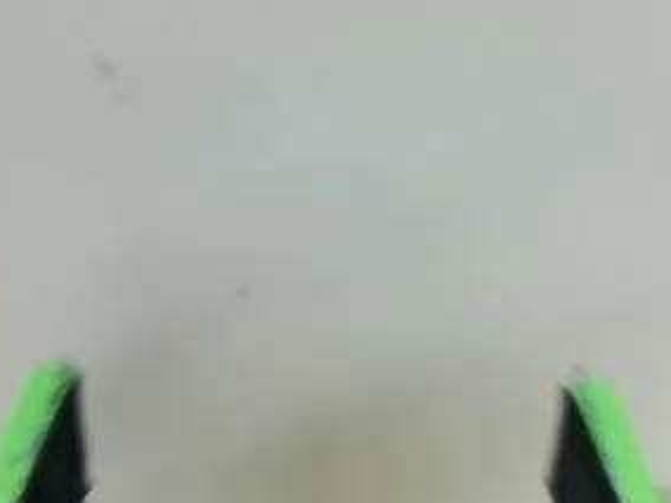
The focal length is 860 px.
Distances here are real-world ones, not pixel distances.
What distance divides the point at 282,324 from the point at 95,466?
87mm

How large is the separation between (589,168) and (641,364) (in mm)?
70

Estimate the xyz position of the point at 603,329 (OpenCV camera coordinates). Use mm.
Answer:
(92, 28, 286)

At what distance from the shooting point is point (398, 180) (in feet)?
0.944

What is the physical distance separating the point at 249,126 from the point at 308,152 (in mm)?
22

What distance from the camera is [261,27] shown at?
28.9cm

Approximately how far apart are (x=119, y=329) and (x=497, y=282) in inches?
5.18

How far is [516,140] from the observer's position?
28.5 centimetres

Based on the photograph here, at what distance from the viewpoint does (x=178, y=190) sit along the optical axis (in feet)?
0.957

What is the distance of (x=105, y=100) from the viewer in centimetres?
29.2

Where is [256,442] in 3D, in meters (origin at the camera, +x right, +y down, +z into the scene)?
(-0.027, 0.067, 0.293)

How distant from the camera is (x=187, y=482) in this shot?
294 mm

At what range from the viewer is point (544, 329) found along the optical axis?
11.28 inches

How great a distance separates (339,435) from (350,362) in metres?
0.026

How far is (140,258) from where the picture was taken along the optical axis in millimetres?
293

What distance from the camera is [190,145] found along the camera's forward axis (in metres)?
0.291

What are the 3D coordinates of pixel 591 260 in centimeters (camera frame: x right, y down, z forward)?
(8.8, 0.4, 28.5)

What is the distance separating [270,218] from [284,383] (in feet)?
0.187
